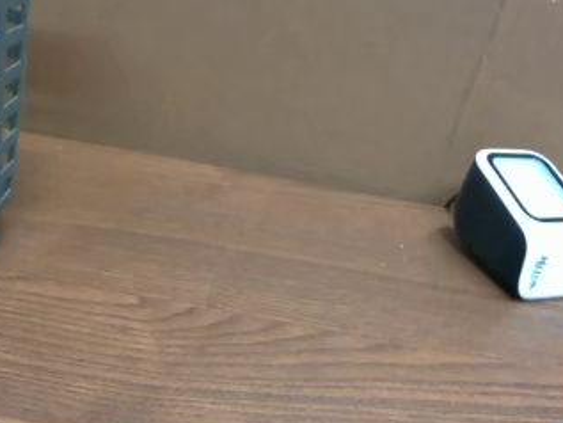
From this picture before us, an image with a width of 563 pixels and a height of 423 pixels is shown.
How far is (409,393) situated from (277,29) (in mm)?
370

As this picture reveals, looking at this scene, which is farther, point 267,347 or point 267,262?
point 267,262

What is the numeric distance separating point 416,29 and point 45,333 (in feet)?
1.41

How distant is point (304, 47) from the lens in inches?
22.85

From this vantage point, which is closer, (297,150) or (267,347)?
(267,347)

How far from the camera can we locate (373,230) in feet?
1.82

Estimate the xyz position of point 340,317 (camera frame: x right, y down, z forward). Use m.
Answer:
(0.042, 0.077, 0.420)

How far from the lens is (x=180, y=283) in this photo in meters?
0.42

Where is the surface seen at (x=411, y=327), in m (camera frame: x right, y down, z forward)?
(0.095, 0.086, 0.425)

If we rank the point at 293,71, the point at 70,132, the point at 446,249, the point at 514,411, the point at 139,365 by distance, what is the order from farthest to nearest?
the point at 70,132
the point at 293,71
the point at 446,249
the point at 514,411
the point at 139,365

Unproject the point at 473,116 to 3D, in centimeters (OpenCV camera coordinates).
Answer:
(19.2, -9.5, 60.0)

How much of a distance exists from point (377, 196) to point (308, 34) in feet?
0.60

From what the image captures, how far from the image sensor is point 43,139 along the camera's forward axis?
602 millimetres

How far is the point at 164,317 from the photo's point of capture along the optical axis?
38.1cm

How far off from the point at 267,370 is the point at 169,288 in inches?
3.98

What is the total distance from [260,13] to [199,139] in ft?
0.47

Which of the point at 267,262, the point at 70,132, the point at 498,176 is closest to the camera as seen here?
the point at 267,262

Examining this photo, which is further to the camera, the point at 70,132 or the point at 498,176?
the point at 70,132

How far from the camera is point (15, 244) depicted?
0.42 metres

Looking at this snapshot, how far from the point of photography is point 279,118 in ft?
2.01

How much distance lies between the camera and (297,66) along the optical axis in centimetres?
58.9

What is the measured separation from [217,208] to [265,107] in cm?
13.4

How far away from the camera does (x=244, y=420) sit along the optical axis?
0.32m
